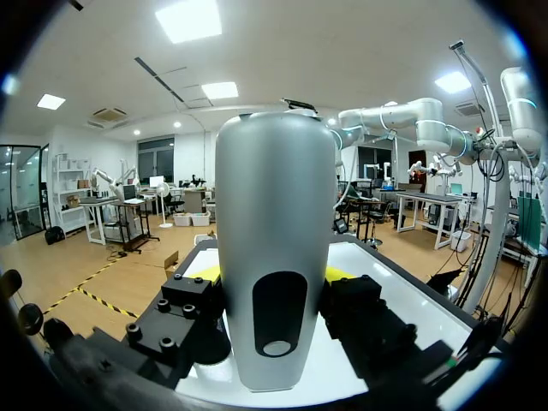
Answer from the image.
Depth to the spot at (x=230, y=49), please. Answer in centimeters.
161.1

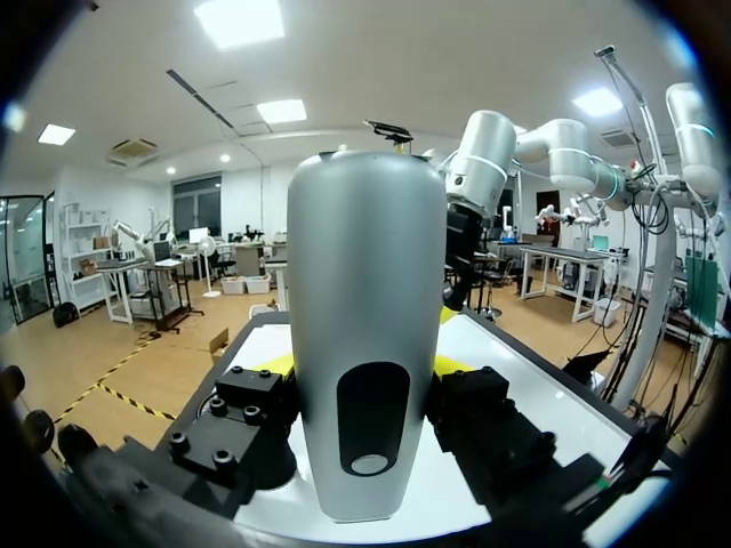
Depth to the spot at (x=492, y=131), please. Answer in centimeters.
32.3

